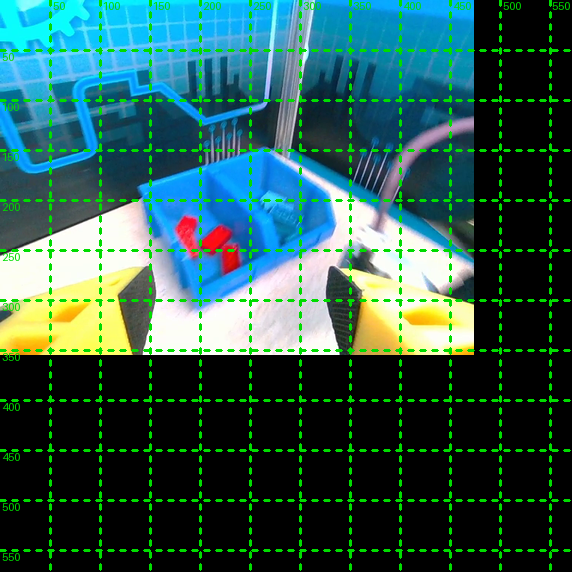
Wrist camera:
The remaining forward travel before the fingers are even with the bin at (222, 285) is 25.2 cm.
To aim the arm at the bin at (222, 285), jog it 2.8 cm to the left and 27.7 cm down.
